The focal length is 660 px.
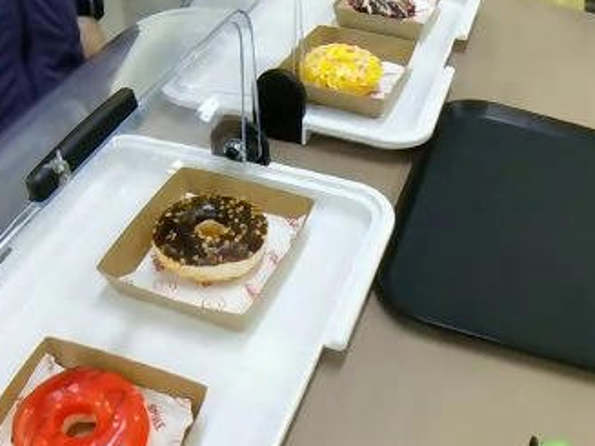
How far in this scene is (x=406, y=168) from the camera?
650mm

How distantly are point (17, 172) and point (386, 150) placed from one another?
419 mm

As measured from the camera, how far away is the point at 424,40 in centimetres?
85.5

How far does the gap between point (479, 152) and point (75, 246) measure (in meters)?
0.413

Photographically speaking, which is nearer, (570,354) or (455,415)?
(455,415)

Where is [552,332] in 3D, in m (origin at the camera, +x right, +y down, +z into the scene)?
(0.205, 0.086, 0.498)

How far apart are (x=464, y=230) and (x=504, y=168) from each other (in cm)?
11.2

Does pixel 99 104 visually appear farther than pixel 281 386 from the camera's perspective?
No

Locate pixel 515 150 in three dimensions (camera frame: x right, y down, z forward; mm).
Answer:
(233, -80, 678)

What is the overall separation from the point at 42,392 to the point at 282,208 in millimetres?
262

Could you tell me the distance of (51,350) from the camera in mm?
444

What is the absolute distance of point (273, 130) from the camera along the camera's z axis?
0.668m

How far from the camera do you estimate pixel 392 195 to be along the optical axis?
61.9 centimetres

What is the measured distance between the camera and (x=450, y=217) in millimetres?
595

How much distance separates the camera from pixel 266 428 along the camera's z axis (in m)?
0.426

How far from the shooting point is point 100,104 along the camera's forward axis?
36.3cm

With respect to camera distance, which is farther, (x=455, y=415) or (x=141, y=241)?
(x=141, y=241)

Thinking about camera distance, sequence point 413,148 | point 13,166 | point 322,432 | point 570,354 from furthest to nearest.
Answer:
1. point 413,148
2. point 570,354
3. point 322,432
4. point 13,166

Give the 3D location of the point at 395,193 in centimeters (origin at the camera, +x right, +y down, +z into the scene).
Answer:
(9.3, -2.8, 62.2)

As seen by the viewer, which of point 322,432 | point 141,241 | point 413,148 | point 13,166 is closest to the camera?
point 13,166

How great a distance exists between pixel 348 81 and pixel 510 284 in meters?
0.300

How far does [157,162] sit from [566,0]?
1.433m

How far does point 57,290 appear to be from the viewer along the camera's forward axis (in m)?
0.519
